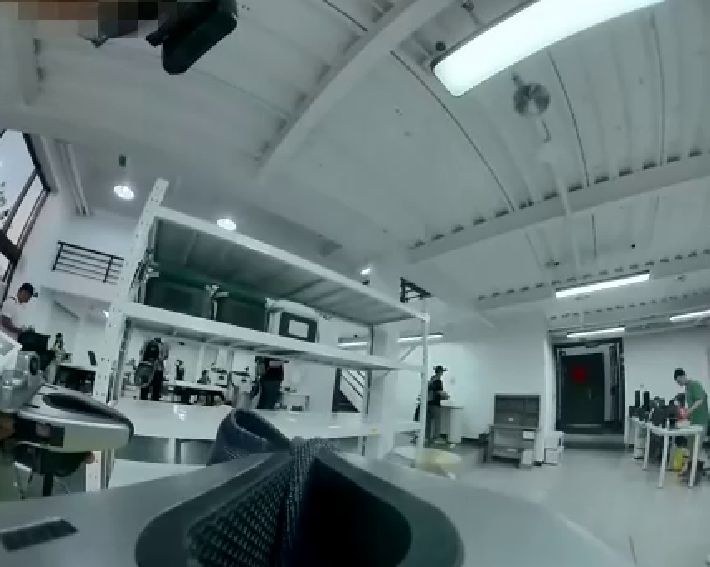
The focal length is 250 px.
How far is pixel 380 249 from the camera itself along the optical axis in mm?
2722

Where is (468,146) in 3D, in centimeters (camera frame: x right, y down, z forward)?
(83.9, -100.0, 174.2)

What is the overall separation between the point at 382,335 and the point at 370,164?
1.465 m

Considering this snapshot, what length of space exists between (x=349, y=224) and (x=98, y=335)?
22.870 ft

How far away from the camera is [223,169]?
5.439 feet

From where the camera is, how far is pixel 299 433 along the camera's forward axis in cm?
97.2

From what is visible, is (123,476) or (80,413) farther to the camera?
(123,476)

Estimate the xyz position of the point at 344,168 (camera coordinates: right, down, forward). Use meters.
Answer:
(-0.066, -0.935, 2.002)

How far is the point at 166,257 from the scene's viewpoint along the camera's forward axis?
1.194 metres

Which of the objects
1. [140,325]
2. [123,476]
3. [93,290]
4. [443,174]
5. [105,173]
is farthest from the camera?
[93,290]

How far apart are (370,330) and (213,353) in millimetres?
5555

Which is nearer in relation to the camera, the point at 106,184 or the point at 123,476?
the point at 123,476

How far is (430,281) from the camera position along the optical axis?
3.358 metres

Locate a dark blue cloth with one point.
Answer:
[243,529]

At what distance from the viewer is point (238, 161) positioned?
68.69 inches

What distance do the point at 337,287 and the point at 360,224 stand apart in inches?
47.75

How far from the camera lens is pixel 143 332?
1105 millimetres

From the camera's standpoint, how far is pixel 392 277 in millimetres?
2715
